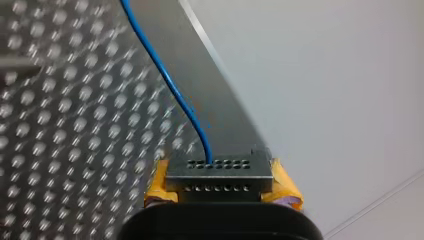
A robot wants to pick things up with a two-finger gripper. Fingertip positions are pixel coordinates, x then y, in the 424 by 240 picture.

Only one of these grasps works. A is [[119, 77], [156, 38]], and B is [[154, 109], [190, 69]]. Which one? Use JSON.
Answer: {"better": "B", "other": "slips"}

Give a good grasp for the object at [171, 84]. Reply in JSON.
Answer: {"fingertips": [[157, 94], [186, 78]]}

